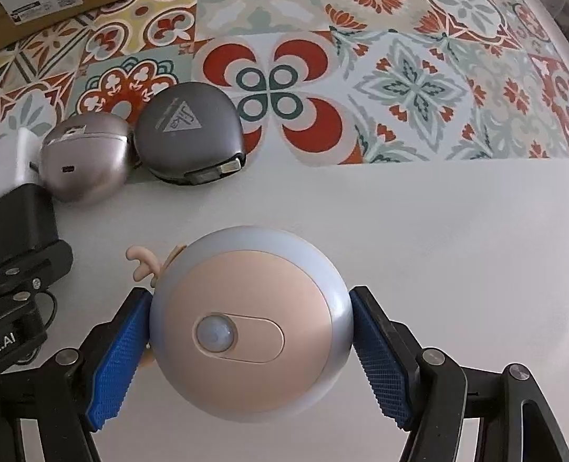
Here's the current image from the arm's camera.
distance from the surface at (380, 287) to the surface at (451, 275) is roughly 42 mm
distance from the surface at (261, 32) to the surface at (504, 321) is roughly 234 mm
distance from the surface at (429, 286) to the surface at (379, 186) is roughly 59 mm
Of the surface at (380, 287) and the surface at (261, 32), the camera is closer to the surface at (380, 287).
